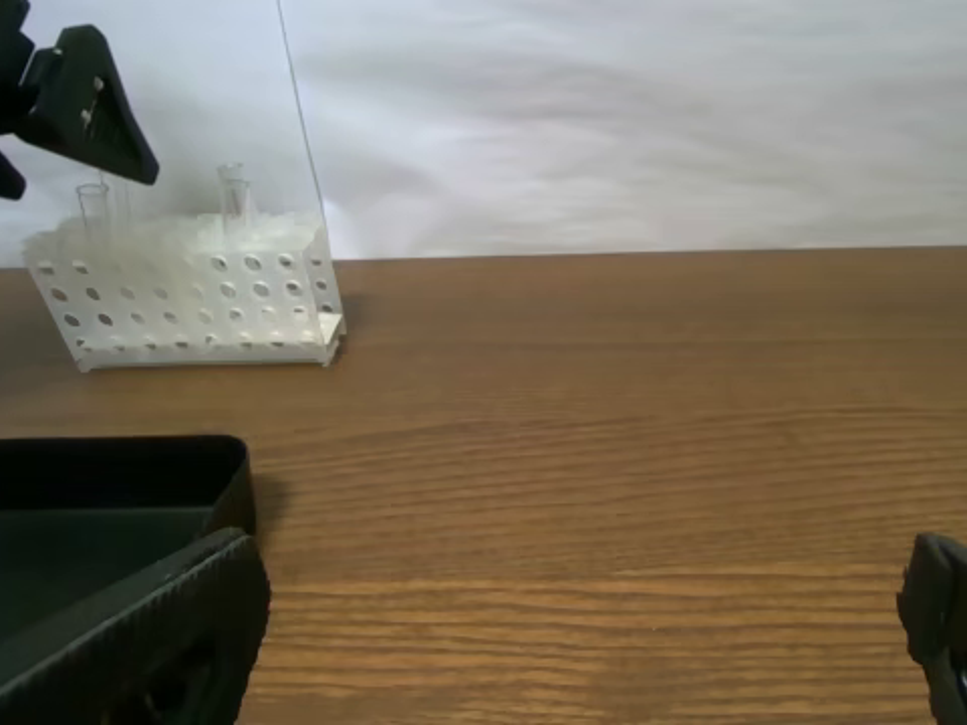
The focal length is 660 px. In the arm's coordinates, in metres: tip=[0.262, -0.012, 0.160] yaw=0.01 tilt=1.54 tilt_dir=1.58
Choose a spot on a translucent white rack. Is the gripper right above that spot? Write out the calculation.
Translucent white rack: at (174, 291)
Spot straight below the gripper: below the image
Gap right in the image ≈ -0.281 m
Gap up in the image ≈ 0.334 m
Image right, in the arm's axes = (cos(yaw), sin(yaw)) = (cos(0.01), sin(0.01)) = (1.000, 0.010)
Image up, in the arm's axes = (-sin(yaw), cos(yaw)) = (-0.010, 1.000)
Move = gap right × image right + gap up × image up = -0.281 × (1.000, 0.010) + 0.334 × (-0.010, 1.000) = (-0.284, 0.331) m
New position = tip + move = (0.262, -0.012) + (-0.284, 0.331) = (-0.022, 0.319) m
Length of the move = √((-0.284)² + 0.331²) = 0.436 m
Lined up (within 0.02 m)? 0.436 ≥ 0.02, so no
